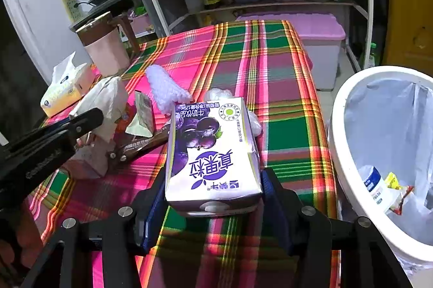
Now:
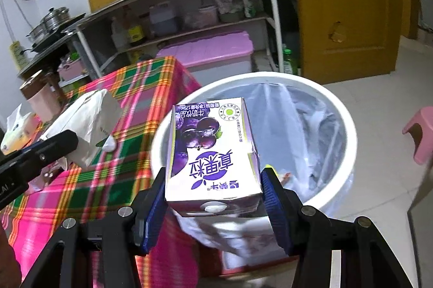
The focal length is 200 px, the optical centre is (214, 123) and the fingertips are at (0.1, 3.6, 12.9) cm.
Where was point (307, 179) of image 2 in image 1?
[425, 196]
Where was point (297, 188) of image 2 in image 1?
[411, 204]
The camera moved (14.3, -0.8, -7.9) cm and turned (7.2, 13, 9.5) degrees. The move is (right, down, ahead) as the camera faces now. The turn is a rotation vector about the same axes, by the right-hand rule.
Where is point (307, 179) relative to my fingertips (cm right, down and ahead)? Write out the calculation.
Same point in image 1: (425, 196)
Lens distortion: too large to triangulate
Estimated depth ≈ 29.2 cm
Right of the camera ≈ 15.2 cm
Down from the camera ≈ 9.2 cm
Offset = (right, down, depth) − fingertips = (15.2, 9.2, 29.2) − (0.1, 3.6, 12.9) = (15.1, 5.6, 16.3) cm
Would the fingertips close on that exact spot? no
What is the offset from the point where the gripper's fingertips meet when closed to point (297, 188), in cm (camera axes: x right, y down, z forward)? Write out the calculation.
Same point in image 1: (411, 204)
Lens distortion: too large to triangulate
Estimated depth ≈ 30.1 cm
Right of the camera ≈ 13.7 cm
Down from the camera ≈ 10.9 cm
Offset = (right, down, depth) − fingertips = (13.7, 10.9, 30.1) − (0.1, 3.6, 12.9) = (13.6, 7.3, 17.2) cm
Would the fingertips close on that exact spot? no
